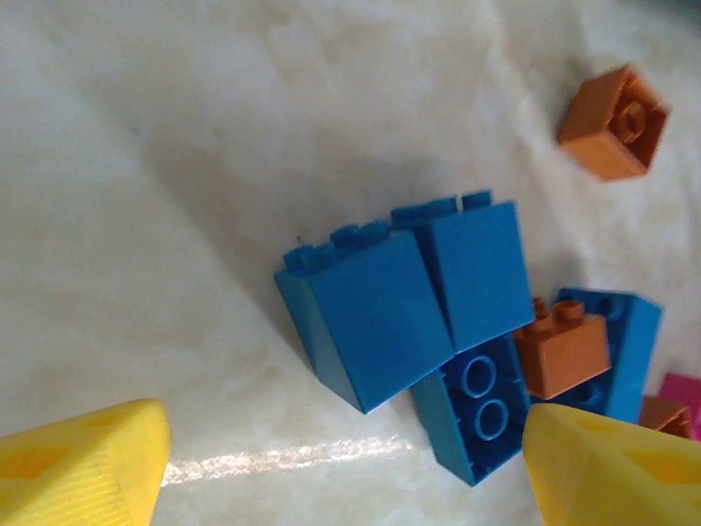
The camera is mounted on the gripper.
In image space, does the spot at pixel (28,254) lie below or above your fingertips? above
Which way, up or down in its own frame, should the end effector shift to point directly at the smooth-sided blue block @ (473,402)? down
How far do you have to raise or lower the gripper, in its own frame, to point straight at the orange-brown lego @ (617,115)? 52 millimeters up
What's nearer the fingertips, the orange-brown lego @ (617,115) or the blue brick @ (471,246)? the blue brick
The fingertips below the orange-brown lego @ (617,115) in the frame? yes
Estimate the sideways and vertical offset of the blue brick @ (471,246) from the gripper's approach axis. 35 millimeters right and 23 millimeters up
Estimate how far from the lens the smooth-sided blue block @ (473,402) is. 140 millimeters
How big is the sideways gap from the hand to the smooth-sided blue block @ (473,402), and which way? 41 millimeters right
